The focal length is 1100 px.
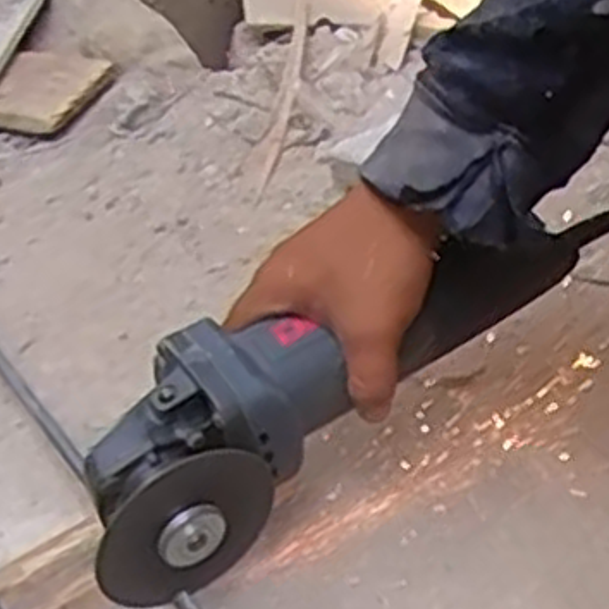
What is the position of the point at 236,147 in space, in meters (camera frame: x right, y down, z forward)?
(-0.050, -0.116, 0.806)

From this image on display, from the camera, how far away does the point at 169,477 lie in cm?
45.0

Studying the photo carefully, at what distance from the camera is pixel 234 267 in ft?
2.337

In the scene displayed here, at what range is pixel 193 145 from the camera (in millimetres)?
821

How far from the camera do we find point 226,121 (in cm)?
83.2

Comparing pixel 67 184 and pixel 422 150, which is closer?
pixel 422 150

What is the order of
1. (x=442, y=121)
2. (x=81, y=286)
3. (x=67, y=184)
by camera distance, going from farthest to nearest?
(x=67, y=184), (x=81, y=286), (x=442, y=121)

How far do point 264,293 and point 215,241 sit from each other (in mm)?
213

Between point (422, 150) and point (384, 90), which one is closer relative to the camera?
point (422, 150)

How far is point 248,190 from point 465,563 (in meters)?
0.339

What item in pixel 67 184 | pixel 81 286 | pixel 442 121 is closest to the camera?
pixel 442 121

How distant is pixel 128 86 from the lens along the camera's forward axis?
2.838 ft

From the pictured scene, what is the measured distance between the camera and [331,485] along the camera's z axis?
56.0 centimetres

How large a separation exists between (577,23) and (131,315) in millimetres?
355

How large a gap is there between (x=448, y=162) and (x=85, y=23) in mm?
544

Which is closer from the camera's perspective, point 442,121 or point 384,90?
point 442,121

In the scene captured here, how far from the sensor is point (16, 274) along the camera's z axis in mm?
736

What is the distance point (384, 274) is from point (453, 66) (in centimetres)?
9.7

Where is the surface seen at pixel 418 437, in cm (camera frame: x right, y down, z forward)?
(6.0, 6.9, 57.4)

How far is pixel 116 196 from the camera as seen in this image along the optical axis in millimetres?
786

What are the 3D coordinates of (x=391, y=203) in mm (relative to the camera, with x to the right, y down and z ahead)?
(39, -46, 493)

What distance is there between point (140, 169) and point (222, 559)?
0.391m

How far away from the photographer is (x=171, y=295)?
0.699 m
